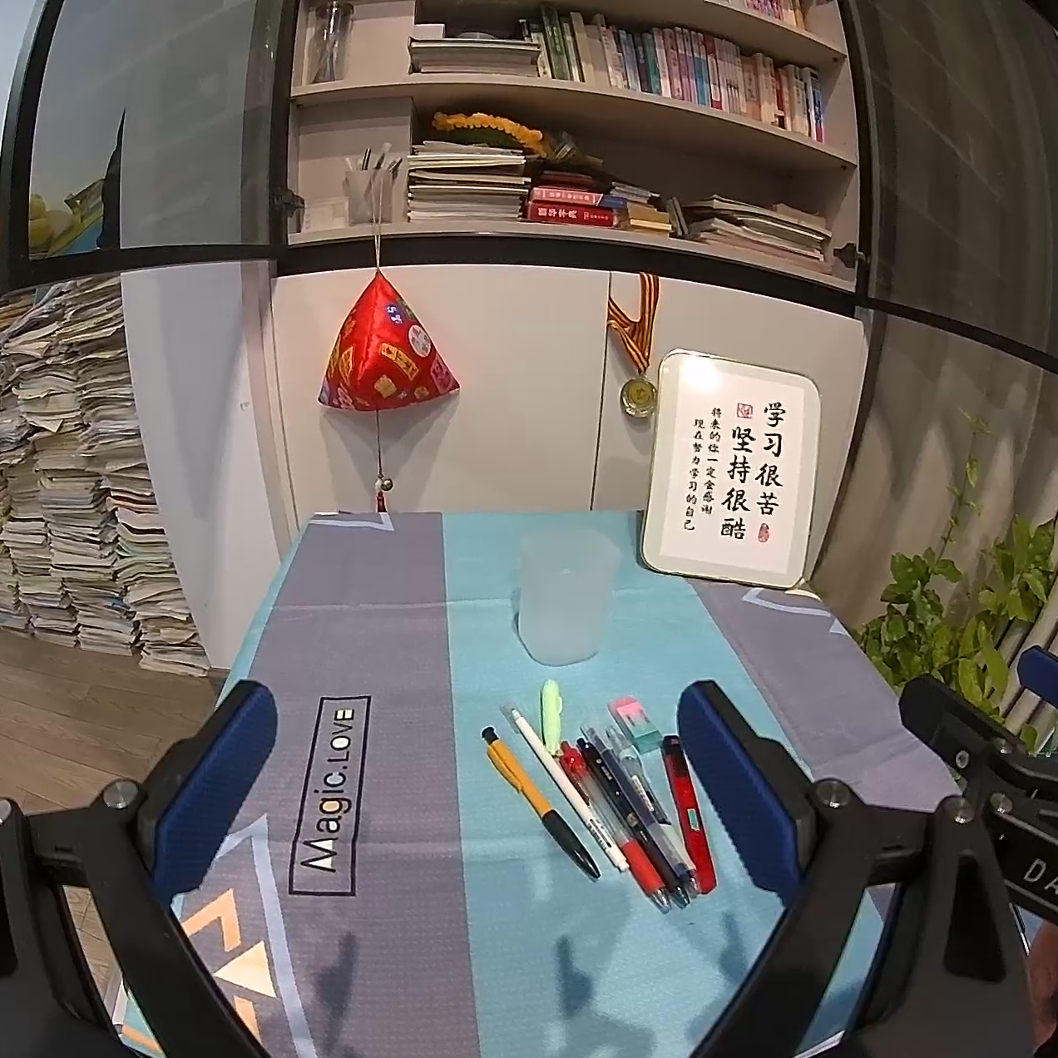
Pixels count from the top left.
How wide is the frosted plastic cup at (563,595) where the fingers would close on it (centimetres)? ~7.2 centimetres
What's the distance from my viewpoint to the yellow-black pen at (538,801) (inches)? ~11.3 inches
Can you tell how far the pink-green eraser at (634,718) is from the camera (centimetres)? ~34.2 centimetres
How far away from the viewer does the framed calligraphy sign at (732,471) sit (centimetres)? ~49.7 centimetres
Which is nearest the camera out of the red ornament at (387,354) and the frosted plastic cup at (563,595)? the frosted plastic cup
